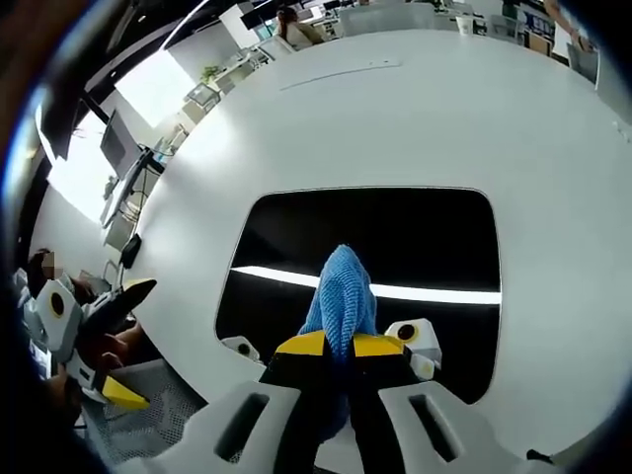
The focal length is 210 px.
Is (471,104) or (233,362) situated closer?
(233,362)

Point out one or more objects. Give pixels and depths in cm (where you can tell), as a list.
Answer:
- mirror (414, 246)
- blue cleaning cloth (342, 296): 10.0 cm
- white table (553, 147)

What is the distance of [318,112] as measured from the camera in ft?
0.903

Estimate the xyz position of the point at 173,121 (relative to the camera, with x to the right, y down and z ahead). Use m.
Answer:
(-3.092, -2.377, 2.804)

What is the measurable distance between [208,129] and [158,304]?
1.693 ft

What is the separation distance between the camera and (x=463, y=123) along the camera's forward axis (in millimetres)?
170

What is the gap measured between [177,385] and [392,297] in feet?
0.870

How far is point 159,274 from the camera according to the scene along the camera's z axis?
0.257m

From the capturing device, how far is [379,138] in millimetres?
200

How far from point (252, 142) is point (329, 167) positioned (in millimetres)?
185

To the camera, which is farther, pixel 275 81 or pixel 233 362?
pixel 275 81

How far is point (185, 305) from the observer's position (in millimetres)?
202

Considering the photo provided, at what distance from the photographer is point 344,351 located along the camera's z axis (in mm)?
86

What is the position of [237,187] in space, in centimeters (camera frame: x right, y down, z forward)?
(-12.1, -7.2, 25.7)

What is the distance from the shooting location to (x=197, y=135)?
1.718ft

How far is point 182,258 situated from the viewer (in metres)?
0.242

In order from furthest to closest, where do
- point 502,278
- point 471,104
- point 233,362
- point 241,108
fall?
1. point 241,108
2. point 471,104
3. point 233,362
4. point 502,278

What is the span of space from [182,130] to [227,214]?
4.476 meters
